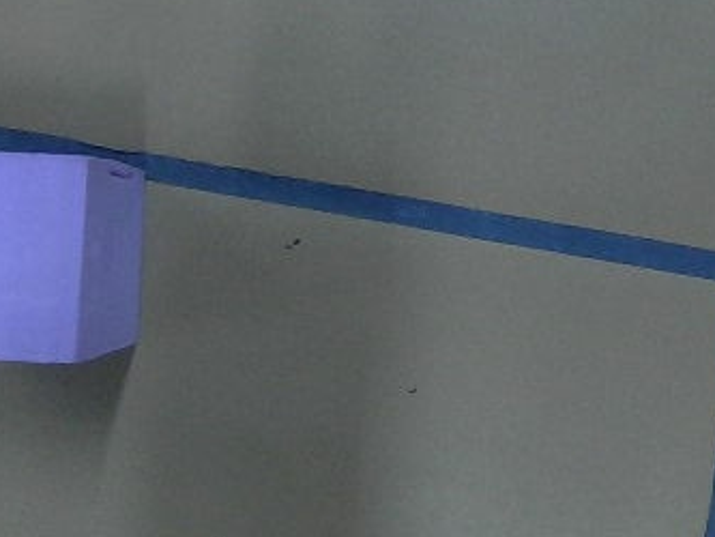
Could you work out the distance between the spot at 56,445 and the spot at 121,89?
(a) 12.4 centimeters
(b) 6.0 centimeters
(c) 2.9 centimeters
a
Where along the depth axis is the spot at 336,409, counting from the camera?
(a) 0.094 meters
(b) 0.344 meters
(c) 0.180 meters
b
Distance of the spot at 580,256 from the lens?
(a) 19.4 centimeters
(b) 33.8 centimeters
b
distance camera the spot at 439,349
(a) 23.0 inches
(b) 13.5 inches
b
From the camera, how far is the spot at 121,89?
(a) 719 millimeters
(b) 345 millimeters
b
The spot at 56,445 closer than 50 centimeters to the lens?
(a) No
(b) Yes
b
